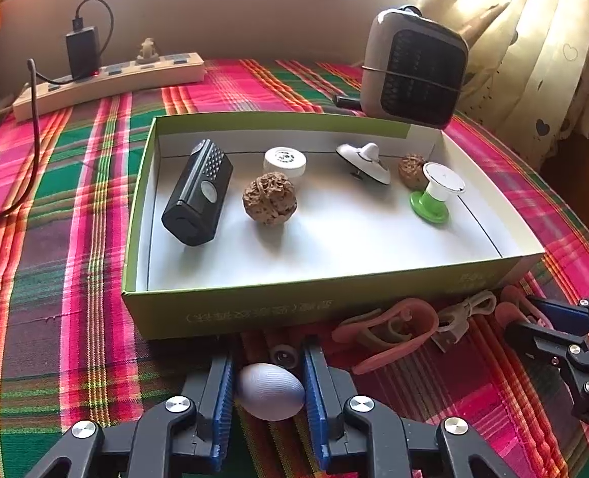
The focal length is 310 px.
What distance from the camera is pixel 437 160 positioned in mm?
262

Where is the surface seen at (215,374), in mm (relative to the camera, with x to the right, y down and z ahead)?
(-25, 43, 90)

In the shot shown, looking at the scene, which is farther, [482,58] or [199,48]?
[482,58]

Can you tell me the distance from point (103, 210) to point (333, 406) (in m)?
0.17

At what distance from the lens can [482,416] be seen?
0.383 ft

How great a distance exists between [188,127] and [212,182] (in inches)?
2.51

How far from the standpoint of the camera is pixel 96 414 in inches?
3.62

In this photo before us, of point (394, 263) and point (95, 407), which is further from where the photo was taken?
point (394, 263)

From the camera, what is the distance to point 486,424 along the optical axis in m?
0.11

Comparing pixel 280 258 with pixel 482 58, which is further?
pixel 482 58

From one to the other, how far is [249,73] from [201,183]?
0.31m

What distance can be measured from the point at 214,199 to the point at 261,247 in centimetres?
3.6

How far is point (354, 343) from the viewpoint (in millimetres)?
136

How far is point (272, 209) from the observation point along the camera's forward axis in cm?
16.1

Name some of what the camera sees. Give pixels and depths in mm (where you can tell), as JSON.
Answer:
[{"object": "power strip", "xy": [109, 81], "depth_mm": 292}, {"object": "green cardboard box", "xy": [268, 311], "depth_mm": 121}, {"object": "grey fan heater", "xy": [415, 66], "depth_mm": 270}, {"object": "curtain", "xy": [536, 36]}]

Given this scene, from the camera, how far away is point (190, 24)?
1.379ft

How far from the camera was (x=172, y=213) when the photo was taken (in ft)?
0.46

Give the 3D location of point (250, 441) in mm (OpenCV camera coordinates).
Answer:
(-15, 76, 99)
